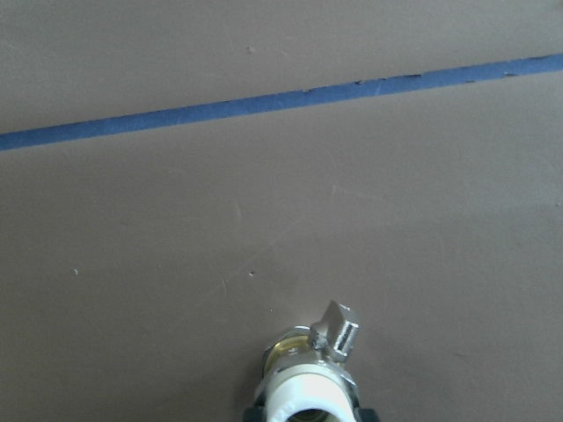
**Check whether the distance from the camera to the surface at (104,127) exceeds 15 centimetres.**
Yes

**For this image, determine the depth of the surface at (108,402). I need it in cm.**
23.5 centimetres

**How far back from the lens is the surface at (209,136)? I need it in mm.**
241 millimetres

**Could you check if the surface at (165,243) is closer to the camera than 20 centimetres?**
No

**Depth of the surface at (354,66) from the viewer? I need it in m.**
0.242 metres

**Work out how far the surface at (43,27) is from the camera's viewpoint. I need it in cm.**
24.5 centimetres

